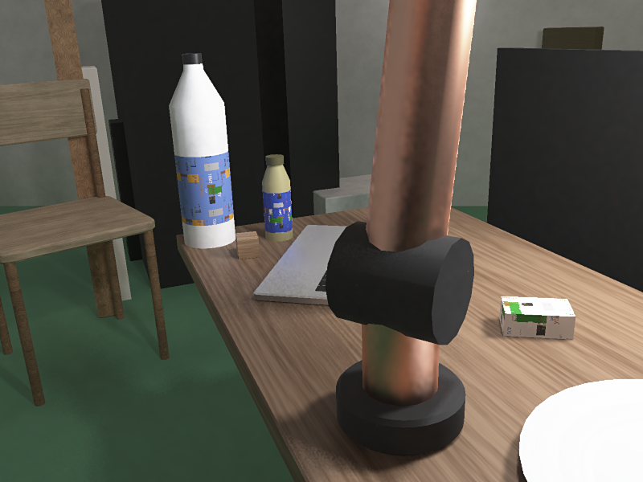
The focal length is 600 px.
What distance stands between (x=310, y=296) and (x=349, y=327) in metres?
0.083

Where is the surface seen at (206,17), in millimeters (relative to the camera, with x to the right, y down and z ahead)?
(-419, -819, 2211)

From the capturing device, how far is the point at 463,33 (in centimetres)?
45.8

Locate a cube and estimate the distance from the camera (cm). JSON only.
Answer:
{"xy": [247, 245], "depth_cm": 95.3}

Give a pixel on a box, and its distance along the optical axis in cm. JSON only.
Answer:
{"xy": [537, 317], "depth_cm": 67.9}

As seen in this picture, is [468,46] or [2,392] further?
[2,392]

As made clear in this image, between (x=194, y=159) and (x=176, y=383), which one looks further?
(x=176, y=383)

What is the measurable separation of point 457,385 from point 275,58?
7.127 feet

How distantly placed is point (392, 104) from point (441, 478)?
0.298 metres

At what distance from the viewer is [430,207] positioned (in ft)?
1.549

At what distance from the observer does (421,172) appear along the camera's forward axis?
466 millimetres

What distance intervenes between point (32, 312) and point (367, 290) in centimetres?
213.8

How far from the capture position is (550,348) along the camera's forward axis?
0.666 meters

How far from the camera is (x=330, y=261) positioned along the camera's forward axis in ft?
1.642

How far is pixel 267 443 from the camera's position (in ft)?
4.970

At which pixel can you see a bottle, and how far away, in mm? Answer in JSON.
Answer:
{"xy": [276, 200], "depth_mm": 1010}

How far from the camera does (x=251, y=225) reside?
44.33 inches

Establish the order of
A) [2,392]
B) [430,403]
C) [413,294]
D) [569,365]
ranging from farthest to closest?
[2,392] > [569,365] > [430,403] > [413,294]

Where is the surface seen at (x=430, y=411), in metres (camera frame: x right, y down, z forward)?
(0.091, 0.143, 0.505)

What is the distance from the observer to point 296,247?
966 millimetres
